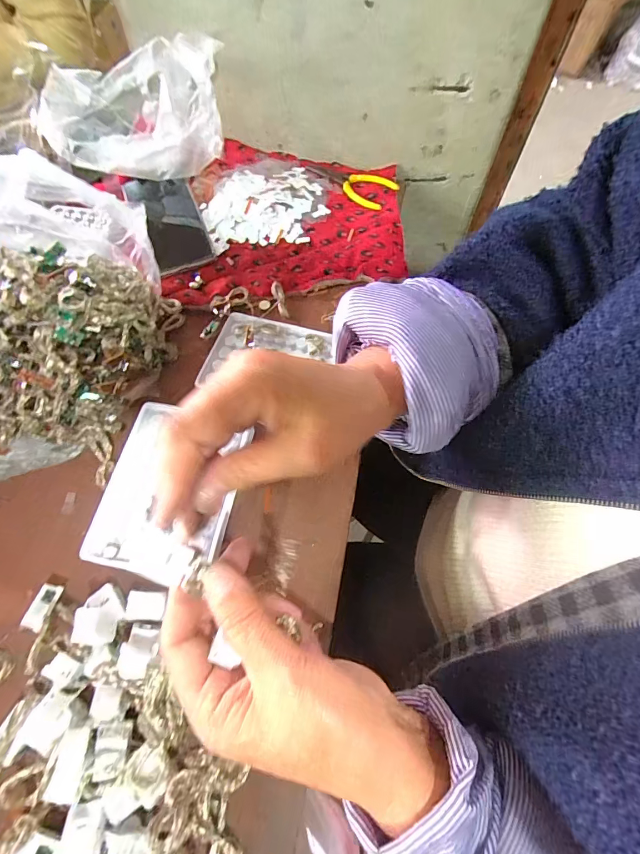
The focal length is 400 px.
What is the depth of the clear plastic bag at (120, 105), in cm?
45.7
